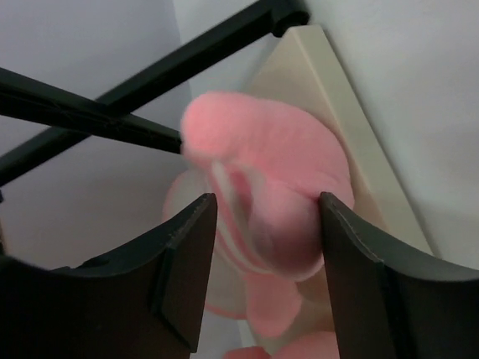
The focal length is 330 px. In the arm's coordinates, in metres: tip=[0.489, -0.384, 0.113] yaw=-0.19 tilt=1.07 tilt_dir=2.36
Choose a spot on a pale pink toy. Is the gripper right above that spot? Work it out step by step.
Pale pink toy: pixel (261, 152)
Where the gripper would land: (267, 202)
Offset right in the picture ≈ -0.007 m
Offset up in the picture ≈ 0.021 m
Picture right, in the arm's axes = (cos(yaw), sin(yaw)) = (cos(-0.19), sin(-0.19)) = (0.982, -0.189)
Picture up, in the arm's axes = (-sin(yaw), cos(yaw)) = (0.189, 0.982)
Move = offset right * picture right + offset up * picture up = -0.007 * (0.982, -0.189) + 0.021 * (0.189, 0.982) = (-0.003, 0.022) m
Target = tip + move = (0.489, -0.384) + (-0.003, 0.022) = (0.486, -0.362) m
Distance to move = sqrt((-0.003)^2 + 0.022^2) = 0.022 m
Lined up (within 0.02 m)? 0.022 >= 0.02, so no
